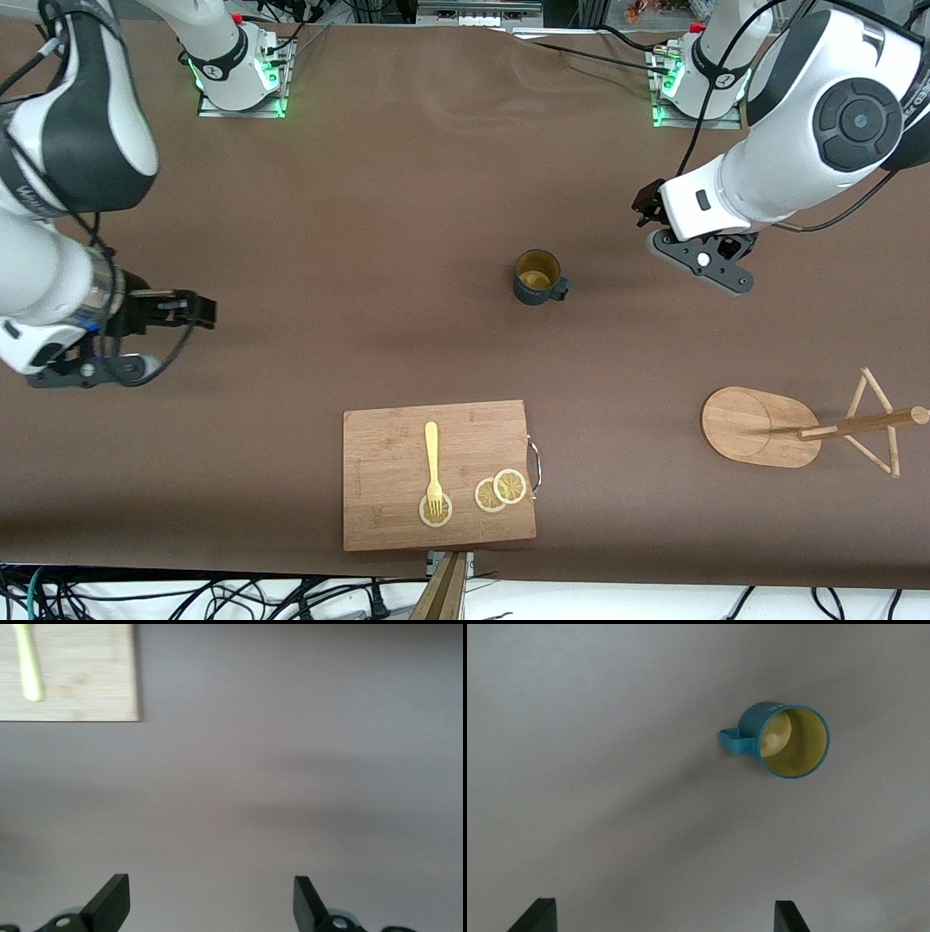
Left of the end effector or right of it, where's the cup near [788, 740]?
(A) right
(B) left

A

Tell me the distance from the viewpoint to the cup near [788, 740].
(A) 90 cm
(B) 25 cm
(C) 13 cm
(D) 47 cm

D

